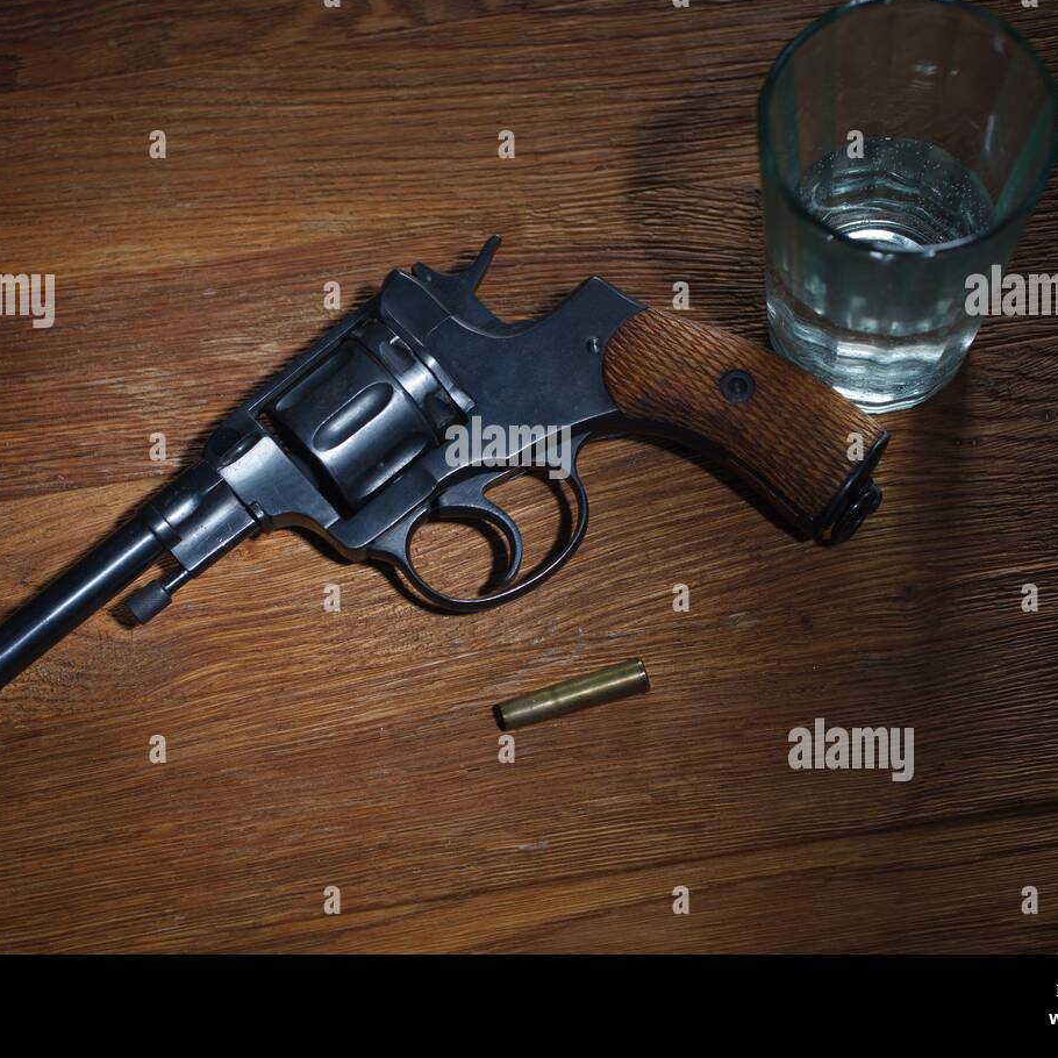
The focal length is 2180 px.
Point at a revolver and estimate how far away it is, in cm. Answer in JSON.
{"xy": [419, 470], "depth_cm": 52.5}
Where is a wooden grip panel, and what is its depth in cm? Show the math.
Pixel: (740, 407)
Edge pixels: (613, 337), (857, 470)
Size in the image = √((857 − 613)² + (470 − 337)²) = 278 px
True size ≈ 6.6 cm
Depth = focal length × true size / size in the image = 2180 × 6.6 / 278 = 51.8 cm
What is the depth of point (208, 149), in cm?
58.2
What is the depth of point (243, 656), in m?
0.547
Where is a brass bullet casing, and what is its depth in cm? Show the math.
Pixel: (573, 695)
Edge pixels: (494, 717), (645, 674)
Size in the image = √((645 − 494)² + (717 − 674)²) = 157 px
True size ≈ 3.9 cm
Depth = focal length × true size / size in the image = 2180 × 3.9 / 157 = 54.2 cm
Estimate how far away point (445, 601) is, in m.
0.535
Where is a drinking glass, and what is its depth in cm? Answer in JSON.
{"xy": [895, 186], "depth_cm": 53.2}
